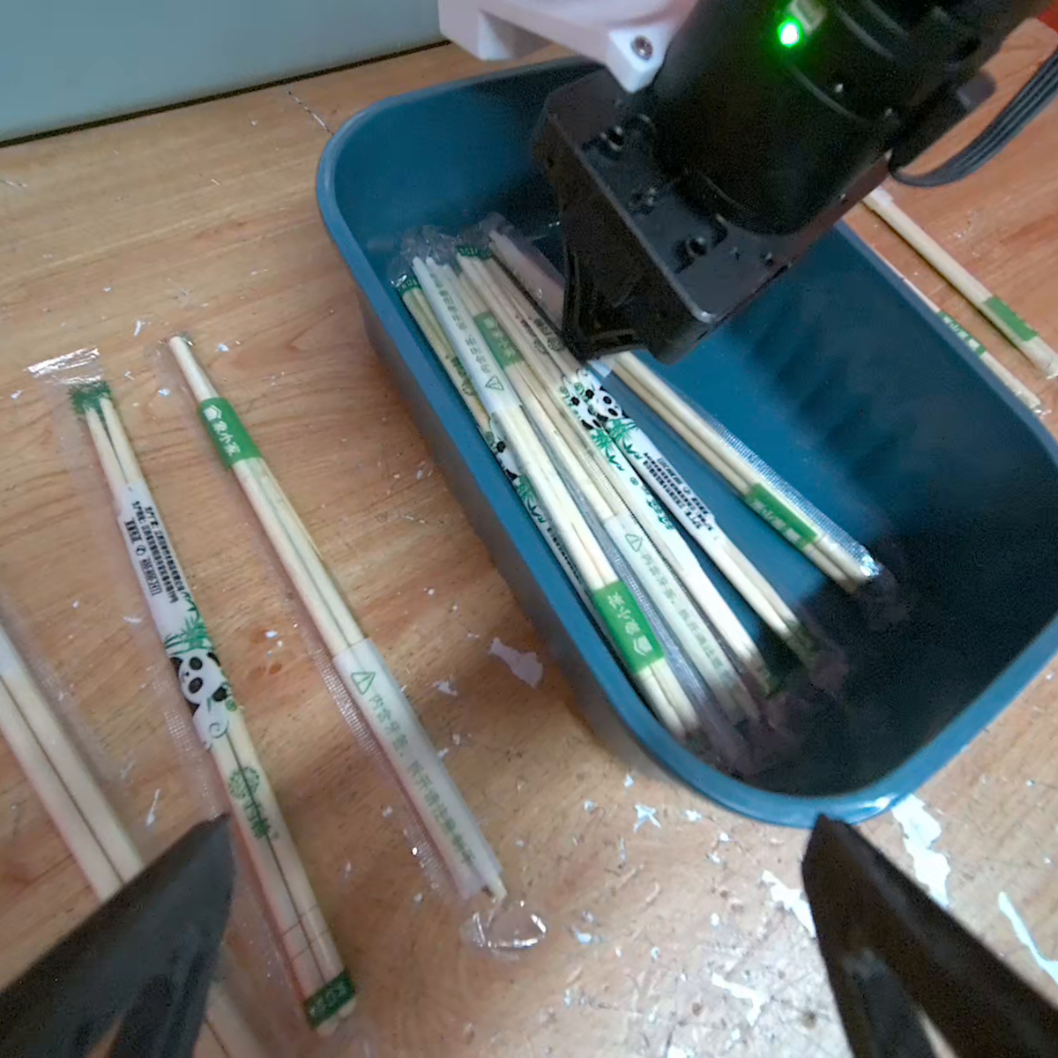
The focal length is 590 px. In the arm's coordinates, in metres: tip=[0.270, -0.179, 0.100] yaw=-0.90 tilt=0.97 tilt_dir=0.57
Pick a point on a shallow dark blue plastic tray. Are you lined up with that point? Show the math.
Shallow dark blue plastic tray: pixel (836, 376)
Spot straight below the gripper: (475, 852)
Gap right in the image ≈ 0.133 m
Gap up in the image ≈ 0.150 m
Image right, in the arm's axes = (cos(yaw), sin(yaw)) = (cos(-0.90), sin(-0.90)) = (0.622, -0.783)
Image up, in the arm's axes = (-sin(yaw), cos(yaw)) = (0.783, 0.622)
Move = gap right × image right + gap up × image up = 0.133 × (0.622, -0.783) + 0.150 × (0.783, 0.622) = (0.200, -0.011) m
Target = tip + move = (0.270, -0.179) + (0.200, -0.011) = (0.470, -0.190) m
Length of the move = √(0.200² + (-0.011)²) = 0.200 m
Lined up (within 0.02 m)? 0.200 ≥ 0.02, so no
